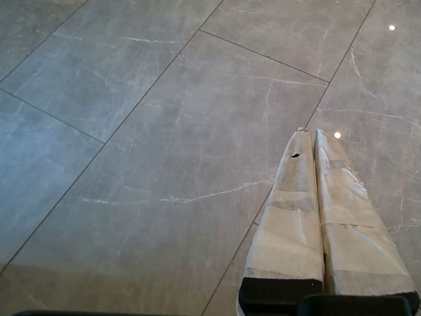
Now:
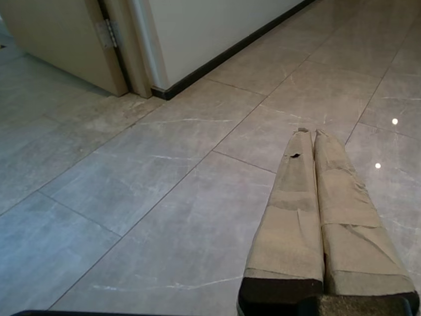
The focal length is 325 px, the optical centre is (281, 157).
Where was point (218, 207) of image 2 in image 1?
[210, 106]
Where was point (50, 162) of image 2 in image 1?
[3, 47]
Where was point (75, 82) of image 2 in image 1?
out of view
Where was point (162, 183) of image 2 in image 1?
[142, 75]
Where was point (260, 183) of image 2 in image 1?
[259, 75]
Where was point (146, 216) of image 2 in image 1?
[128, 118]
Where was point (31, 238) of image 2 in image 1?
[3, 145]
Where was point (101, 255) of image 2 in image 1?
[85, 165]
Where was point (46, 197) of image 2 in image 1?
[9, 94]
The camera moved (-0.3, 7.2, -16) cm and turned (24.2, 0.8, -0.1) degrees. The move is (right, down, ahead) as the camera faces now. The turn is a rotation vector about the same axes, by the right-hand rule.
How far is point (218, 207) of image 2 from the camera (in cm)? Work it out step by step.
Same point in image 1: (210, 106)
Lens distortion: small
Without the rotation = (210, 106) rotated by (-24.2, -0.8, 0.1) degrees = (203, 246)
Shift in y = 246 - 207 = 39 px
Pixels from centre = 246 - 157 = 89 px
Depth = (focal length * move down - pixels from centre * move ahead) / shift = (325 * 7.2 - 89 * (-16)) / 39 = (2340 - (-1424)) / 39 = 3764 / 39 = 96.5 cm
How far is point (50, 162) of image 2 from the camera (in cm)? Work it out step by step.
Same point in image 1: (3, 47)
Lens distortion: small
Without the rotation = (3, 47) rotated by (-24.2, -0.8, 0.1) degrees = (9, 187)
Shift in x = 9 - 50 = -41 px
Pixels from centre = 9 - 281 = -272 px
Depth = (focal length * move right - pixels from centre * move ahead) / shift = (325 * (-0.3) - (-272) * (-16)) / (-41) = (-97.5 - 4352) / (-41) = -4449.5 / (-41) = 108.5 cm
